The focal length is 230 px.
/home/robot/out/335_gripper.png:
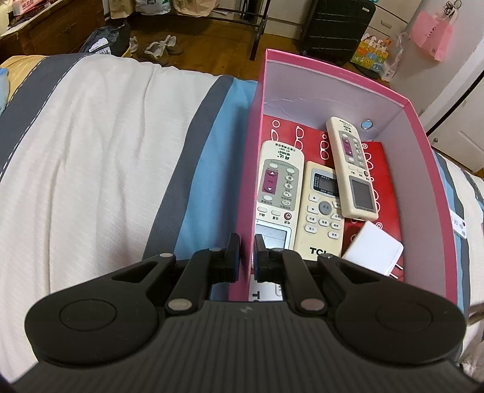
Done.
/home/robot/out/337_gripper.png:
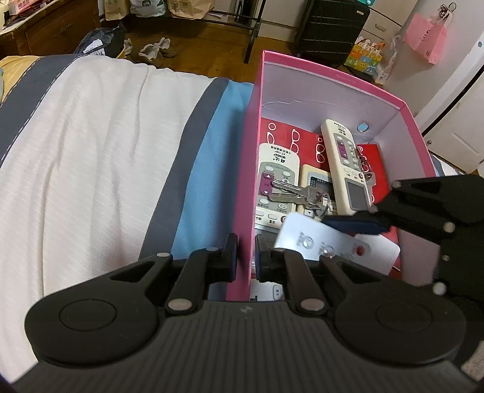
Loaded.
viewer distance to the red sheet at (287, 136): 273 millimeters
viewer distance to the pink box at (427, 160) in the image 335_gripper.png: 199 millimeters
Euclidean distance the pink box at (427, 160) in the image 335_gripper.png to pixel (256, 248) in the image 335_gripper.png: 234 millimeters
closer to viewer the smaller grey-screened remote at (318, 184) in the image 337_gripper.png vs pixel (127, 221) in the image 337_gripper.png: Pixel (127, 221) in the image 337_gripper.png
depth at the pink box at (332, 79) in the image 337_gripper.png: 228 millimeters
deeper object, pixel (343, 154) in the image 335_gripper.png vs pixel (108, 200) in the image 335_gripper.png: Pixel (343, 154) in the image 335_gripper.png
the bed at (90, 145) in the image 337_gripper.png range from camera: 236 millimeters
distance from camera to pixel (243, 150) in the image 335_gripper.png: 276 millimeters
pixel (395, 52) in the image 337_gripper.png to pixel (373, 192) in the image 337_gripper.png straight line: 1570 millimeters
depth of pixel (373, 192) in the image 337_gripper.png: 258 millimeters
